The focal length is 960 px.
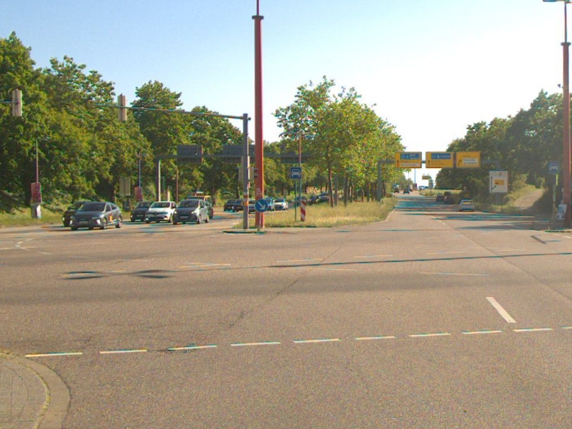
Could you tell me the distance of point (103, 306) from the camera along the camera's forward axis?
14.2m

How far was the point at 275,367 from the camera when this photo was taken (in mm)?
9115

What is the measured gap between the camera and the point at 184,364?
9413 millimetres

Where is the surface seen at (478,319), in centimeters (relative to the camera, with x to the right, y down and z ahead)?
(250, 132, 1230)

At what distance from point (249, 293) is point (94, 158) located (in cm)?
6787

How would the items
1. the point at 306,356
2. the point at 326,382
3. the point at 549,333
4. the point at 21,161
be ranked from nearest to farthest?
1. the point at 326,382
2. the point at 306,356
3. the point at 549,333
4. the point at 21,161

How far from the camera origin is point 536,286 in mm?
16665

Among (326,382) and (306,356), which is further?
(306,356)

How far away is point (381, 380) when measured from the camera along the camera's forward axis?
27.7ft

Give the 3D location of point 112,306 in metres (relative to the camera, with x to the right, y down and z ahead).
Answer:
(-2.48, 1.26, 14.17)

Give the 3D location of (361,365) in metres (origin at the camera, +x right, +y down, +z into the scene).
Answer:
(0.73, 1.38, 9.18)

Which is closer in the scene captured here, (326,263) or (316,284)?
(316,284)

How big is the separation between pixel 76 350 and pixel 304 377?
117 inches

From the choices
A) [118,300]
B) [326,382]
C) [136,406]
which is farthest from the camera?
[118,300]

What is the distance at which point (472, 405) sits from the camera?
7.36m

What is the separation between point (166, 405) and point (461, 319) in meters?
5.69

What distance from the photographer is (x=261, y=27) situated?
4830 centimetres

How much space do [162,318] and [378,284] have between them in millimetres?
5682

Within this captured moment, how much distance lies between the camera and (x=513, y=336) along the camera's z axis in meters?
10.9

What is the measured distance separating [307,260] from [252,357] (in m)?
14.2

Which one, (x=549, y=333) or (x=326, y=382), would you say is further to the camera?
(x=549, y=333)

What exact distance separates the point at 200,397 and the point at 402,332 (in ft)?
13.4

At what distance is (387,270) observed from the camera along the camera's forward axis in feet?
67.7
